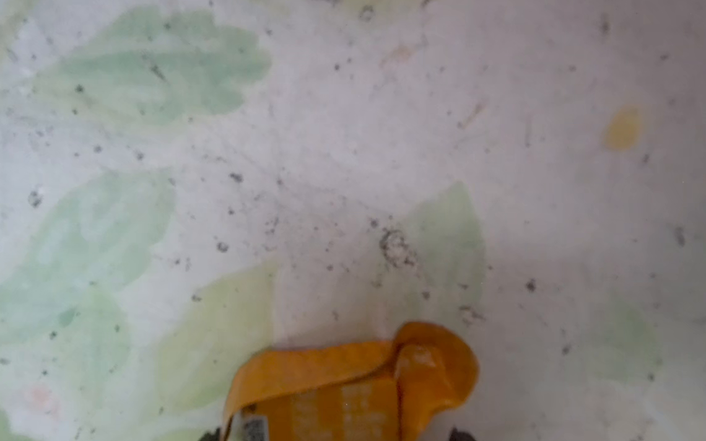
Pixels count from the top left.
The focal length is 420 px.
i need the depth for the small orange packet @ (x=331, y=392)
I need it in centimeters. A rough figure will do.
~9 centimeters

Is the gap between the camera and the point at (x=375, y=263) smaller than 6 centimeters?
Nope

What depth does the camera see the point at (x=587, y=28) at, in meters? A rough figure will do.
~0.08 meters

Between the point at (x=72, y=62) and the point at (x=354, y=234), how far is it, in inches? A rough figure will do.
~3 inches

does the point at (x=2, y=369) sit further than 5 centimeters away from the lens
Yep

